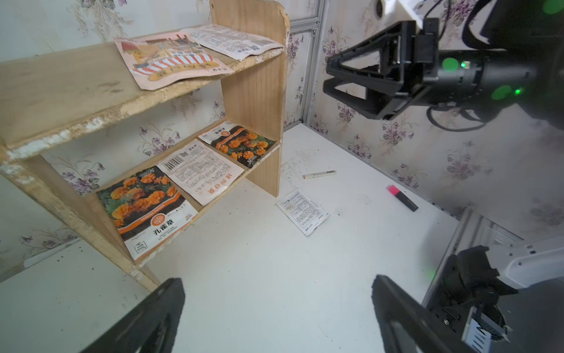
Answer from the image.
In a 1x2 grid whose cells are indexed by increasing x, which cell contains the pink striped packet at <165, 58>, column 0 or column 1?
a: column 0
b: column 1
a
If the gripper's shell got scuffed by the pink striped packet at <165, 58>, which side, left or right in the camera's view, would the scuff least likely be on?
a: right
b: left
a
